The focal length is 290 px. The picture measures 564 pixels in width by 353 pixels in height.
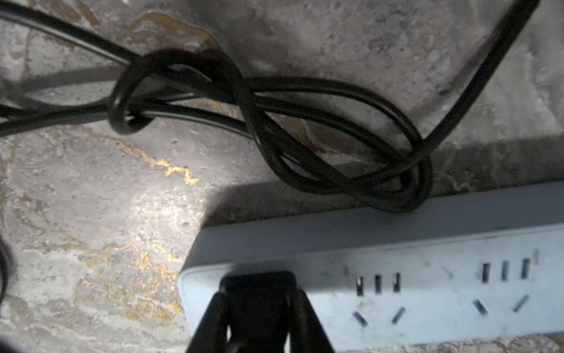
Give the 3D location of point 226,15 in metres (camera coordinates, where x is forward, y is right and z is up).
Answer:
(0.096, -0.020, 0.054)

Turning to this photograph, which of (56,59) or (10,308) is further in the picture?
(10,308)

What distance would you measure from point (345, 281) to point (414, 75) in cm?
7.5

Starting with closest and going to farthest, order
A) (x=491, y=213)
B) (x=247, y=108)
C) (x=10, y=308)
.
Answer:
(x=247, y=108) → (x=491, y=213) → (x=10, y=308)

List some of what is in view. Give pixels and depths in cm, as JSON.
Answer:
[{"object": "plug", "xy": [258, 311], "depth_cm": 8.9}]

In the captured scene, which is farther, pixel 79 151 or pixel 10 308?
pixel 10 308

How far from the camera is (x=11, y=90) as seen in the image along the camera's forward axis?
102 mm

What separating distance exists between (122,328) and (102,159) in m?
0.09

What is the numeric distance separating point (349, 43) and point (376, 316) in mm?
93

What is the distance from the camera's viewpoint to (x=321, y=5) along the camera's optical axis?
97 mm

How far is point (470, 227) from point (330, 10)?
0.09 m

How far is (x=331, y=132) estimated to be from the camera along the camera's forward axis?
4.51 inches

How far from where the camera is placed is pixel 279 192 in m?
0.12

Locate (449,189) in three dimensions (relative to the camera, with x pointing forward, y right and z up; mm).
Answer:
(127, 70, -4)

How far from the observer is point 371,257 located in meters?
0.10

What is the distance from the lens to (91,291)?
141 mm

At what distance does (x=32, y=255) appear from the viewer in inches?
5.19

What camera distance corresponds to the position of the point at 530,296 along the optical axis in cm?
11.2
